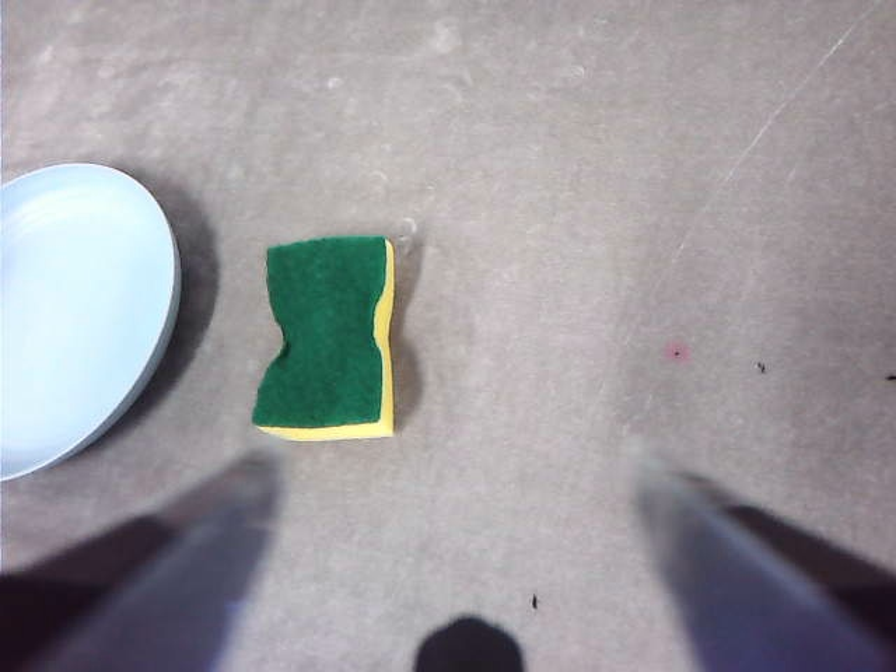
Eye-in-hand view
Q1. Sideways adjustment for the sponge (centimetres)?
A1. left: 6.4

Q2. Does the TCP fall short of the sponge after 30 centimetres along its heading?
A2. No

